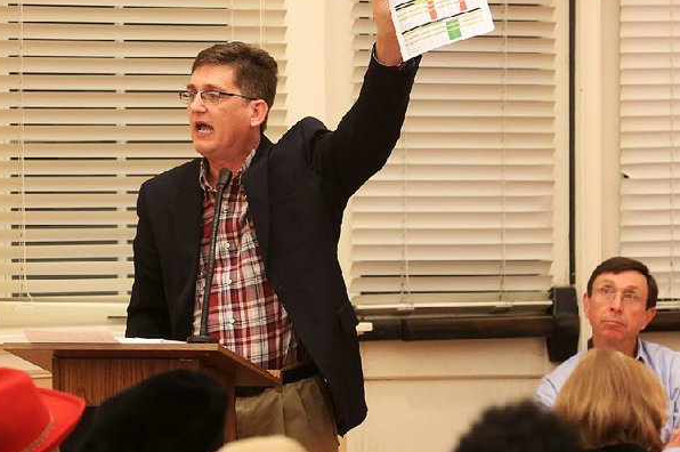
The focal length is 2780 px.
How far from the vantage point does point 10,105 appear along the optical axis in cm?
965

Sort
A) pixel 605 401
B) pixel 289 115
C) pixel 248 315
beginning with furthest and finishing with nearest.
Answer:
1. pixel 289 115
2. pixel 248 315
3. pixel 605 401

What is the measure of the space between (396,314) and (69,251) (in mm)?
1296

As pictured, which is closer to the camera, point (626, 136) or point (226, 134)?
point (226, 134)

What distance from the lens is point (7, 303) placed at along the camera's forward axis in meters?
9.53

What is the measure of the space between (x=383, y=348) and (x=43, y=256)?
1343mm

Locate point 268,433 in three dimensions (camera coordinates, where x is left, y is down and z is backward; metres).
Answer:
(0.17, 0.50, -6.72)

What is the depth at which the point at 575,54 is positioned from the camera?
10.6m

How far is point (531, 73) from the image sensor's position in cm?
1056

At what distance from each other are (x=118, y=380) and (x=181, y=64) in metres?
3.98

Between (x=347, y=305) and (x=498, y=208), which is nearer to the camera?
(x=347, y=305)

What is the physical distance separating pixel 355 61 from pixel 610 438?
4.79 meters

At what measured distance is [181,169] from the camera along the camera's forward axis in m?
7.20

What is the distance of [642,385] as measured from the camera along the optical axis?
19.1 feet

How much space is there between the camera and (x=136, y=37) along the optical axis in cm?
986

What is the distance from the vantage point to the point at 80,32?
9.79 metres

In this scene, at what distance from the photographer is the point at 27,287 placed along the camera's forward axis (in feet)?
31.6

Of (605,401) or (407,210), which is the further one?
(407,210)

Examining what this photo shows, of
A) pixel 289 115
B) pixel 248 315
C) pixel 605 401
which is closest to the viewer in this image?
pixel 605 401

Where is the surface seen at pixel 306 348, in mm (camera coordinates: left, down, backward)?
(82, 297, -6738)

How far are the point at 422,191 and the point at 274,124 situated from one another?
0.82 meters

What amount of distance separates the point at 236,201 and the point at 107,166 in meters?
2.91

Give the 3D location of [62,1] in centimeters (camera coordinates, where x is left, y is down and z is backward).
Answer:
(97, -79, -975)
